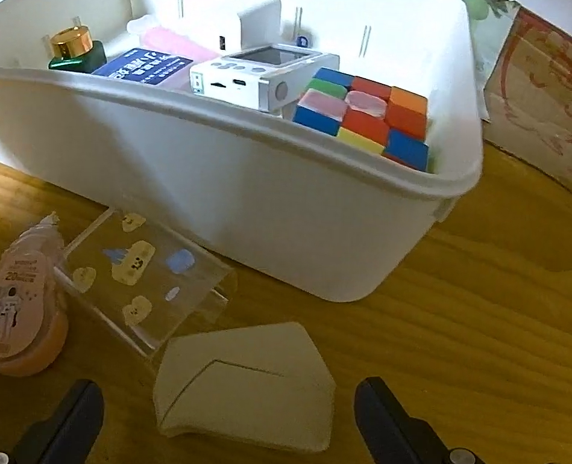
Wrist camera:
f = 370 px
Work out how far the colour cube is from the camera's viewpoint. Approximately 14.1cm.
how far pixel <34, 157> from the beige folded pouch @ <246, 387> Looks like 15.6cm.
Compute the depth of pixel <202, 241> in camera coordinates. I'd say 15.6cm.
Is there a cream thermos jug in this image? nope
